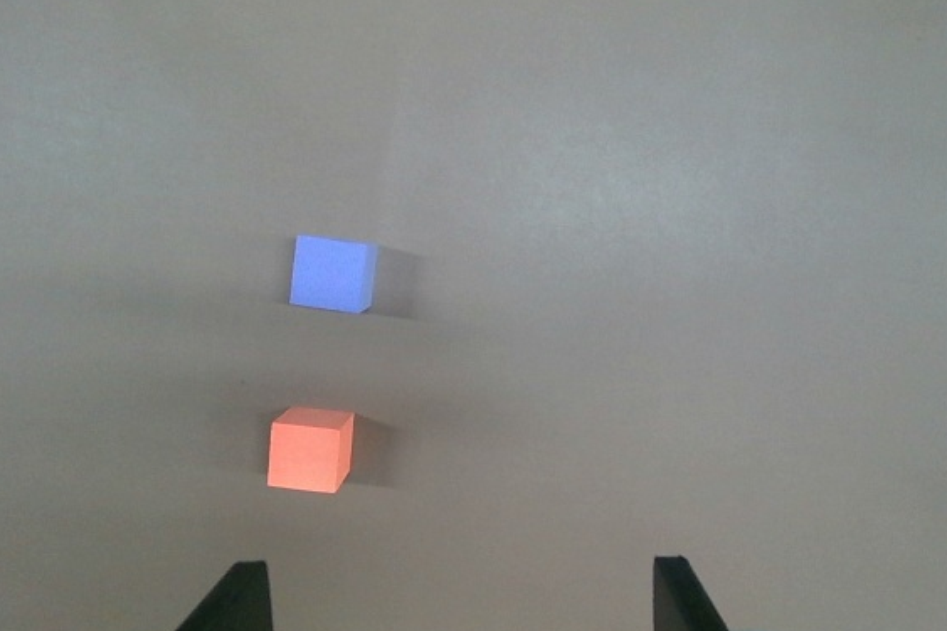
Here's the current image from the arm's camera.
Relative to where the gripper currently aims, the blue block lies 135mm to the left and 67mm up.
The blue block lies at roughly 556mm from the camera.
